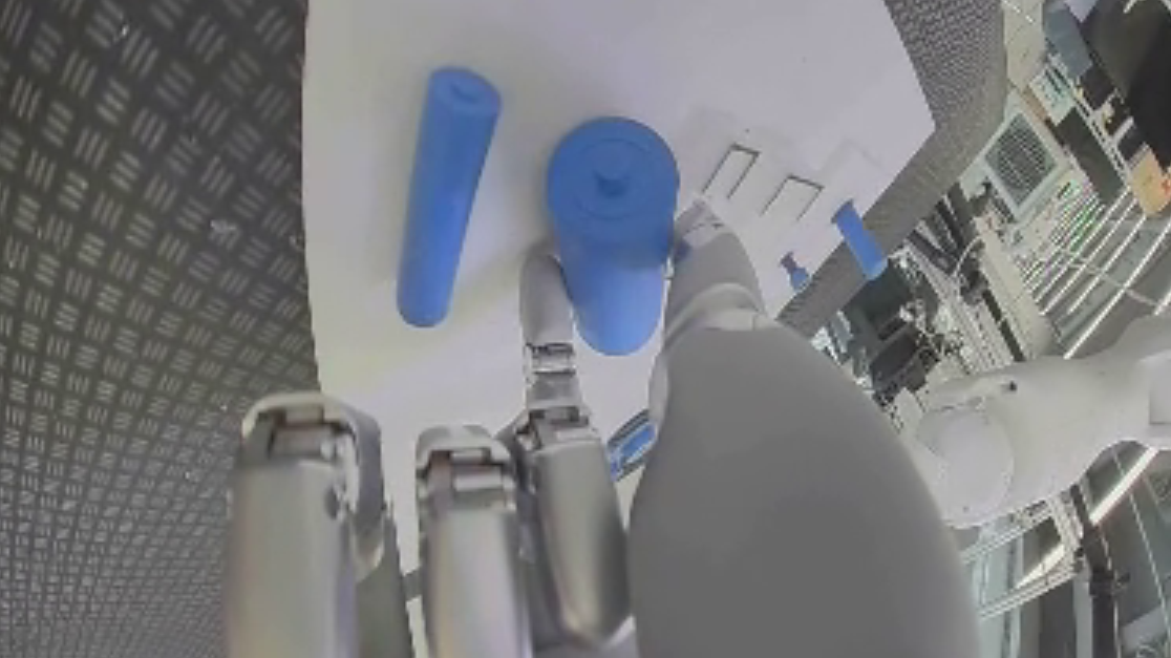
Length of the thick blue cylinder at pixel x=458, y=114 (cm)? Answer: Around 4.9 cm long.
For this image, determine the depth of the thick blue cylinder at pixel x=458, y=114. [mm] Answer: Looks like 65 mm.
